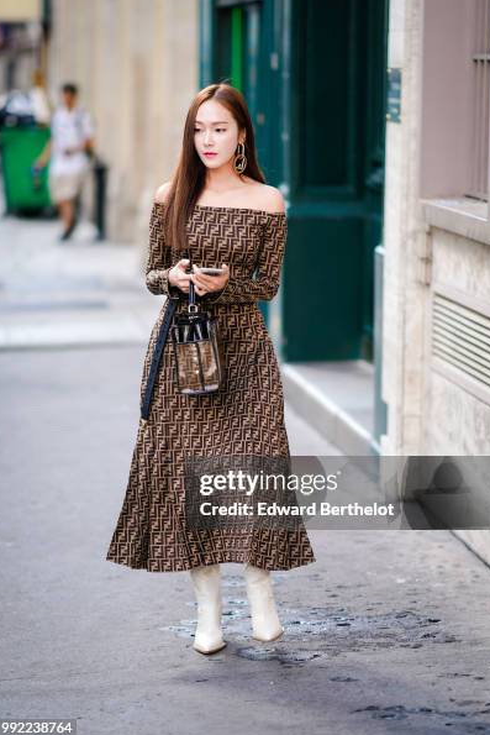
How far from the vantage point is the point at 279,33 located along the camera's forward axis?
10.7 meters

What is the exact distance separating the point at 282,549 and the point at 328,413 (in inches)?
147

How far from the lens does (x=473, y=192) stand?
754 centimetres

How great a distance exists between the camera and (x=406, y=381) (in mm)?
7802

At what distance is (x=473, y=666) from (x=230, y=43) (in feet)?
26.8

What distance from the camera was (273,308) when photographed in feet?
36.3

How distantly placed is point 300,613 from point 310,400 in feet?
12.4

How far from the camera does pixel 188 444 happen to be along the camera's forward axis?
5.73m

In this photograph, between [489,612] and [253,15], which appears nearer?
[489,612]

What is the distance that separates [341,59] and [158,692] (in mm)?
5962

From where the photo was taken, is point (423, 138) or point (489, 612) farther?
point (423, 138)

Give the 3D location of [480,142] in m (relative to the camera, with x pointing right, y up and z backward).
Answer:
(1.03, 0.98, -7.45)

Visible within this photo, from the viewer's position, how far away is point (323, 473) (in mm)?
8735

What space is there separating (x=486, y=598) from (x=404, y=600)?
314mm

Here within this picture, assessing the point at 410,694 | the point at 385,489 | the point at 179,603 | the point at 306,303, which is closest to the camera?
the point at 410,694

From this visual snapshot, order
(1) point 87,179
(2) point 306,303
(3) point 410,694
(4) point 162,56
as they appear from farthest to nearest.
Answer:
(1) point 87,179 → (4) point 162,56 → (2) point 306,303 → (3) point 410,694

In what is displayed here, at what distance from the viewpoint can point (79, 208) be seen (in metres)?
26.7

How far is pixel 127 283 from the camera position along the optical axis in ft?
56.7

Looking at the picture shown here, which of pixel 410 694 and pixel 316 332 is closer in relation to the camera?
pixel 410 694

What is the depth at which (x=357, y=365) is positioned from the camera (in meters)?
10.9

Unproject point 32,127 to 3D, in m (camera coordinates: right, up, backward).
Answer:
(-3.24, 3.65, -26.00)

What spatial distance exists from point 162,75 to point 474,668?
13315 millimetres

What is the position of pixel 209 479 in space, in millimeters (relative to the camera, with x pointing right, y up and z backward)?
(-120, -375, -5691)
